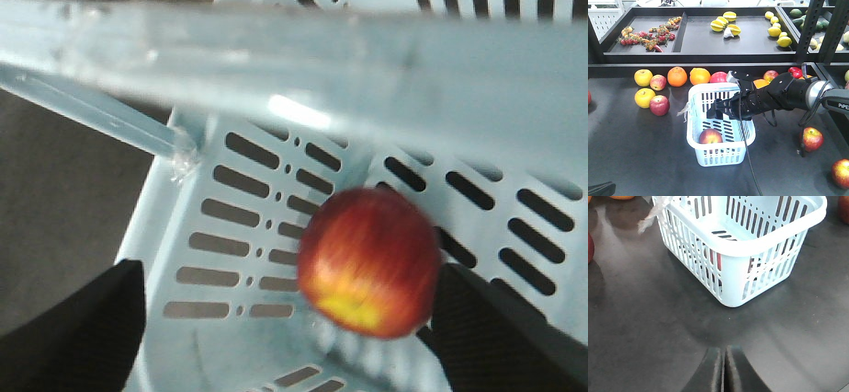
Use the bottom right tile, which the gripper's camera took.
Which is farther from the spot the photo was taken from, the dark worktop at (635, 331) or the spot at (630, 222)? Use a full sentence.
Ranking the dark worktop at (635, 331) and the spot at (630, 222) by depth, the farther comes out as the spot at (630, 222).
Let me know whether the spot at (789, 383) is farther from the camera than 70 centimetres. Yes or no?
no
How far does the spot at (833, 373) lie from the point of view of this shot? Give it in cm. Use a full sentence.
In this image, the depth of the spot at (833, 373) is roughly 38.0 centimetres.
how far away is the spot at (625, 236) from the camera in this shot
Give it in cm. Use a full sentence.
The z-distance from the camera to the spot at (625, 236) is 57.8 centimetres.
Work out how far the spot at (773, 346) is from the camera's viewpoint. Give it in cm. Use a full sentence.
The camera sees the spot at (773, 346) at a depth of 40.7 centimetres.
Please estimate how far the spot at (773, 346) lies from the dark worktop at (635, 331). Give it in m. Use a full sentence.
A string stretched from the spot at (773, 346) to the dark worktop at (635, 331) would measure 0.209 metres.
